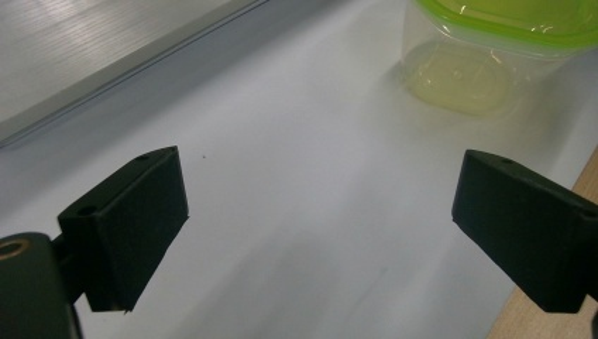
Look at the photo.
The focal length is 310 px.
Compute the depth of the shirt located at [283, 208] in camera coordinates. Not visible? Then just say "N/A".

N/A

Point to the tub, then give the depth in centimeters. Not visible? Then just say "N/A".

[466, 78], 20.3 cm

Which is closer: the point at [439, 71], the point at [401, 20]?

The point at [439, 71] is closer.

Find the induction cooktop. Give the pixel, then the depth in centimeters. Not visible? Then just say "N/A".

N/A

